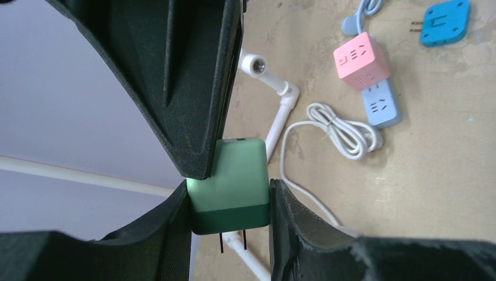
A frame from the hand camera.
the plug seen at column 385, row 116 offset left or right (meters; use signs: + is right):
0.216
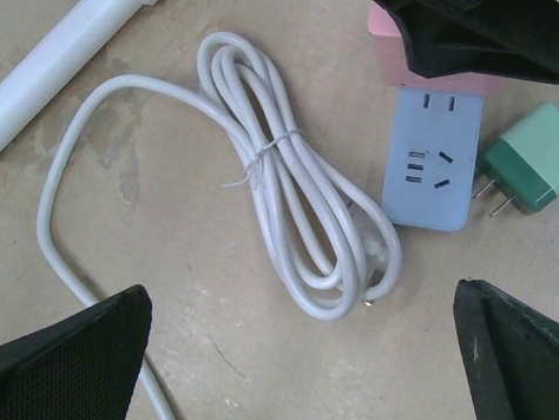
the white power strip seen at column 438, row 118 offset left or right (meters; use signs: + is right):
0.060
